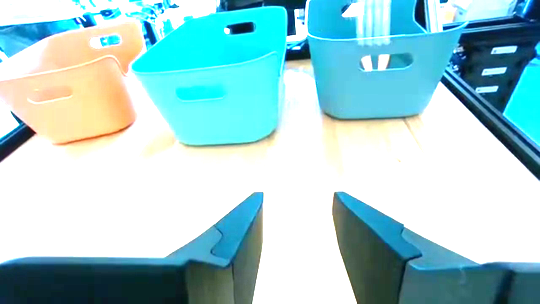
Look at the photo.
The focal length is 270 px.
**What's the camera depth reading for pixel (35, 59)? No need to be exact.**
505 mm

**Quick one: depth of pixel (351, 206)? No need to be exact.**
90 mm

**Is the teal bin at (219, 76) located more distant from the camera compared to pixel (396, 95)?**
no

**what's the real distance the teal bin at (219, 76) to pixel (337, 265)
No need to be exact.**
224 mm

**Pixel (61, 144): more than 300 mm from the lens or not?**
yes

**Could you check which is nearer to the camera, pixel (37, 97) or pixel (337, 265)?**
pixel (337, 265)

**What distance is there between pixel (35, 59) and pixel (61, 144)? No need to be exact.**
191 mm

